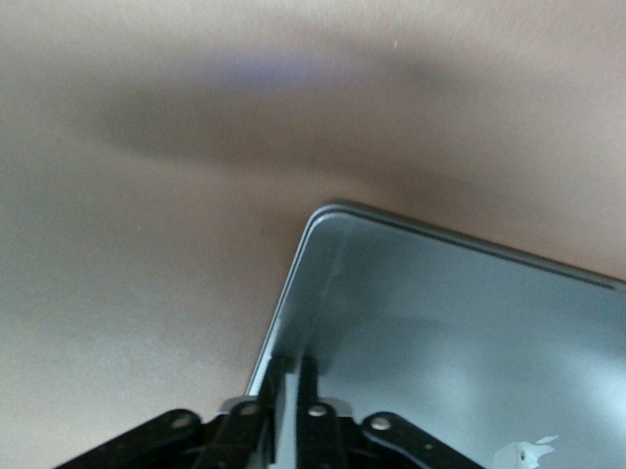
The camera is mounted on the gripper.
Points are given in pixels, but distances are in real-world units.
Q: How far does the point at 502,109 sit from the point at 424,255? Reply in plain English.
A: Estimated: 5.6 cm.
Q: The point at 311,191 to the point at 85,379, how far? Reply in plain English.
A: It comes to 14.1 cm.
Q: In terms of distance to the camera, which is greater: the point at 403,252 or the point at 85,379? Reply in plain English.
A: I'd go with the point at 85,379.
